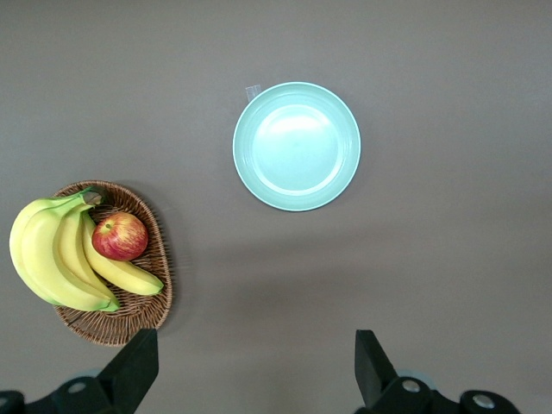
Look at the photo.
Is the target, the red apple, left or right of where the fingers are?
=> left
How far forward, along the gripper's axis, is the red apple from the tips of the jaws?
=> roughly 12.7 inches
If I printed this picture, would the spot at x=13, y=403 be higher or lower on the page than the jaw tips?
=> lower
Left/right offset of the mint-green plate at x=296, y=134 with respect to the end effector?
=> 1.5 inches to the right
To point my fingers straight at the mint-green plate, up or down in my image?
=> up
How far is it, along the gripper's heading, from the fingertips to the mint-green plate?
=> roughly 14.9 inches
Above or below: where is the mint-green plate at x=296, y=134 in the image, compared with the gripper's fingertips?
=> above
